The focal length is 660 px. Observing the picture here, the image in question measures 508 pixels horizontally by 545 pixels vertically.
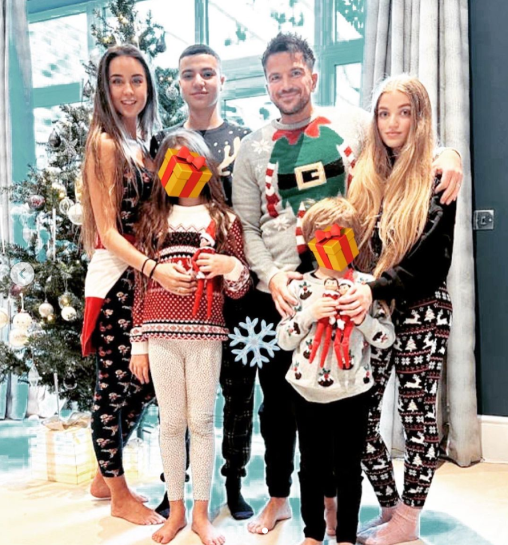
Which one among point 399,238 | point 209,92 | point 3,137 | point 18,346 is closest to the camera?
point 399,238

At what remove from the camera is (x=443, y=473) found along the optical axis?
282 centimetres

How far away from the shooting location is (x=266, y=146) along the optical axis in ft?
6.81

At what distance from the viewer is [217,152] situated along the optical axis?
222cm

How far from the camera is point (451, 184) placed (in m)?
1.89

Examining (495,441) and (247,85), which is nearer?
(495,441)

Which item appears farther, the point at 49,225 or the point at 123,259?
the point at 49,225

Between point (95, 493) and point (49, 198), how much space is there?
1.19 metres

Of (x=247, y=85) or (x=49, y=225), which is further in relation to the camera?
(x=247, y=85)

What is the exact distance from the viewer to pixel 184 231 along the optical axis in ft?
6.70

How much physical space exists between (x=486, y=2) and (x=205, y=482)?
2361 mm

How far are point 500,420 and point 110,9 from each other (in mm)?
2519

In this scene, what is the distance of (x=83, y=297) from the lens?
9.11ft

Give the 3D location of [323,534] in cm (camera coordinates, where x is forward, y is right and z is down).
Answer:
(191, 20, 76)

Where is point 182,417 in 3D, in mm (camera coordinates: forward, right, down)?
(2064, -224, 453)

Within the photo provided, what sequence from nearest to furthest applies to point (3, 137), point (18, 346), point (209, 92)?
point (209, 92) → point (18, 346) → point (3, 137)

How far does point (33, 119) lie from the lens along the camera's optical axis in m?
4.02

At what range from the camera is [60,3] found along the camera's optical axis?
4234mm

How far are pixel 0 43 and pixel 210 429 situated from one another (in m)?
2.82

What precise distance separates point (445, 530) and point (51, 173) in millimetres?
2023

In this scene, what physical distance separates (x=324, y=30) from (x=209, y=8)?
82cm

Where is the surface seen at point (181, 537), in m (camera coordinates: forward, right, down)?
(2.10, -0.23, 0.84)

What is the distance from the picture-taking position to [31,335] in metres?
2.73
